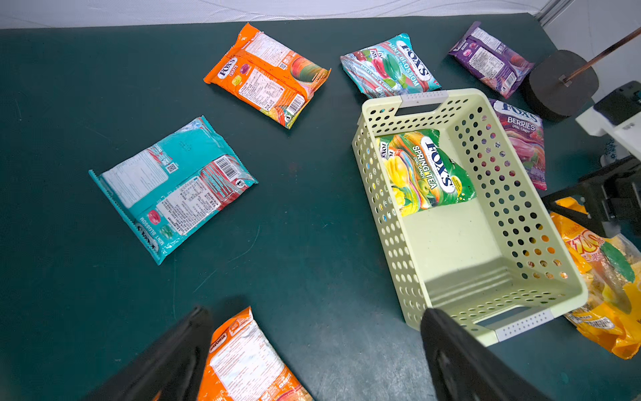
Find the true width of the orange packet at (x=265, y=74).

around 162 mm

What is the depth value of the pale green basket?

around 339 mm

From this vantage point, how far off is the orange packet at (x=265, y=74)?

around 364 mm

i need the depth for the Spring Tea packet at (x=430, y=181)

around 344 mm

